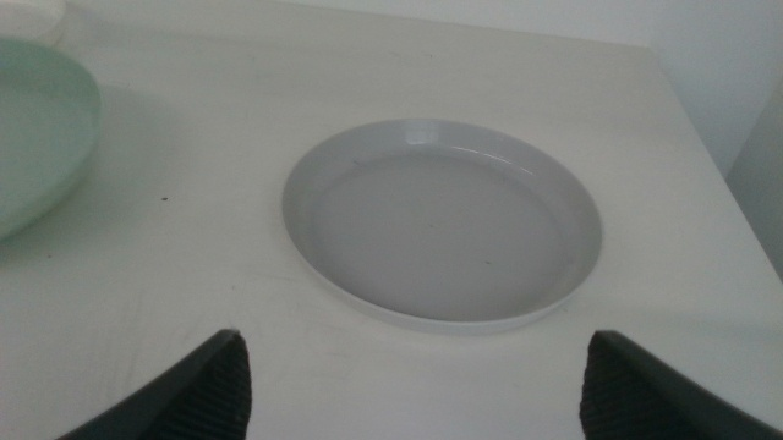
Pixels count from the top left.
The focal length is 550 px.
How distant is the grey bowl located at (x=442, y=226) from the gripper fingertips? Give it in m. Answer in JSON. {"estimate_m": 0.212}
